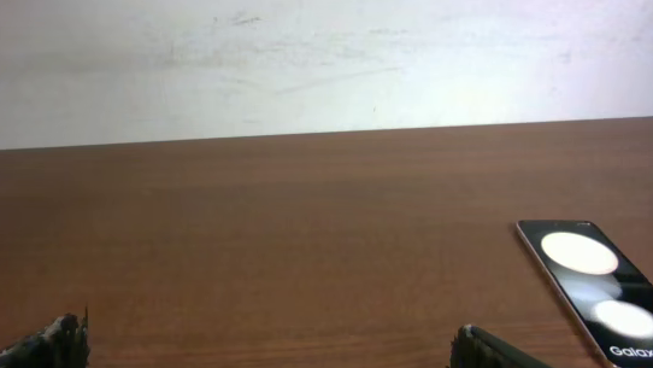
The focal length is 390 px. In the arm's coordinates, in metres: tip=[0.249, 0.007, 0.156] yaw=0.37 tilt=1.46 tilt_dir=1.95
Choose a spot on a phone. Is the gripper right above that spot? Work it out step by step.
Phone: at (611, 297)
Spot straight below the gripper: below the image
Offset right in the image ≈ 0.255 m
Offset up in the image ≈ 0.156 m
Image right, in the arm's axes = (cos(yaw), sin(yaw)) = (cos(0.37), sin(0.37)) = (0.932, 0.362)
Image up, in the arm's axes = (-sin(yaw), cos(yaw)) = (-0.362, 0.932)
Move = offset right × image right + offset up × image up = 0.255 × (0.932, 0.362) + 0.156 × (-0.362, 0.932) = (0.181, 0.238) m
Target = tip + move = (0.249, 0.007) + (0.181, 0.238) = (0.430, 0.245) m
Distance to move = √(0.181² + 0.238²) = 0.299 m
Lined up (within 0.02 m)? 0.299 ≥ 0.02, so no
